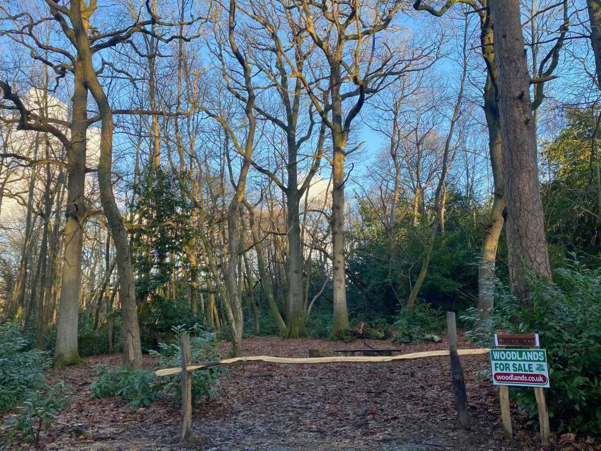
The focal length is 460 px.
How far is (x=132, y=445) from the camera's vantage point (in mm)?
5897

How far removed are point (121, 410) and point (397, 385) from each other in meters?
4.92

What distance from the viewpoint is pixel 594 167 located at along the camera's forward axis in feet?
40.7

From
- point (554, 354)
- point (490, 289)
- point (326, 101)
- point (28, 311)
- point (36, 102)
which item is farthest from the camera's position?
point (28, 311)

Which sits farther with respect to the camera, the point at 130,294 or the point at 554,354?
the point at 130,294

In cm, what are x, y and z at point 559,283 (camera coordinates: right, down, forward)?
(492, 111, 875)

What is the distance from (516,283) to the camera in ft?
20.4

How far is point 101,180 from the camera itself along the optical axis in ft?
35.0

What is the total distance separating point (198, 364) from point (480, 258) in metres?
4.87

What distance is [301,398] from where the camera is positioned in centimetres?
838

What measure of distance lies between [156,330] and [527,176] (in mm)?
13819

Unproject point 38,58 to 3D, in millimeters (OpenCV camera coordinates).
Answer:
(-7441, -4754, 13097)

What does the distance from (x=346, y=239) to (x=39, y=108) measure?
16.5m

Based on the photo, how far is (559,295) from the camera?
530 cm

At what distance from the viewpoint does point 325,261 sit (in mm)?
29048

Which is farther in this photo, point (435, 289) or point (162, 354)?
point (435, 289)

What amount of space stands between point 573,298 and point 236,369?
790 cm

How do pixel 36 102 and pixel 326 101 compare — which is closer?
pixel 36 102

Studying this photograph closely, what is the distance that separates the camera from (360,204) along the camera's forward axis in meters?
27.6

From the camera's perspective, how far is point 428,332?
1713 centimetres

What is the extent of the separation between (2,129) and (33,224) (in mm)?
12398

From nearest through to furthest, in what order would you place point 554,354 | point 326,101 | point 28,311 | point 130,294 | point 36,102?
point 554,354 < point 130,294 < point 36,102 < point 326,101 < point 28,311

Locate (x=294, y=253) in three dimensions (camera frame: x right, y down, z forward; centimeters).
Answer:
(-25, 116, 1881)
